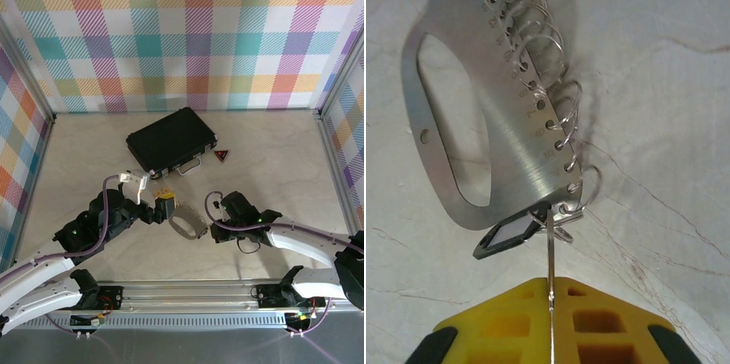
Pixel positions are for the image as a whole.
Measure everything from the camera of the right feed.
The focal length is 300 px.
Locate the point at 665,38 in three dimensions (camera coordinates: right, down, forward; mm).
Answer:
(46, -56, 116)

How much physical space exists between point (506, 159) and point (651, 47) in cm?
7.8

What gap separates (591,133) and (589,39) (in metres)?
0.040

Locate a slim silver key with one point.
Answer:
(550,245)

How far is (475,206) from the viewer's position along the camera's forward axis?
0.514ft

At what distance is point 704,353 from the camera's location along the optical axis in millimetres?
114

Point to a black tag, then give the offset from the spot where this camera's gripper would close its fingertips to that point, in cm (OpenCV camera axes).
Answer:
(506, 234), offset (-1.9, -1.2, 3.9)

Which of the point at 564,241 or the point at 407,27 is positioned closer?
the point at 564,241

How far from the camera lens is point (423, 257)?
0.173 metres

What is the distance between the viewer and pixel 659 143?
0.119 meters

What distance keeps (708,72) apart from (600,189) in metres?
0.061

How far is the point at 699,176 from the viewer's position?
0.371 feet

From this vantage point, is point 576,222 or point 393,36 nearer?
point 576,222

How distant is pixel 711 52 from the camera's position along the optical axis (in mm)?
110

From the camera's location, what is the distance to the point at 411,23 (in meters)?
0.172

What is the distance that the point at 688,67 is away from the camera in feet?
0.372

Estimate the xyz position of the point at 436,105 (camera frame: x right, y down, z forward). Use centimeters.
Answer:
(-6.2, -4.3, 16.6)
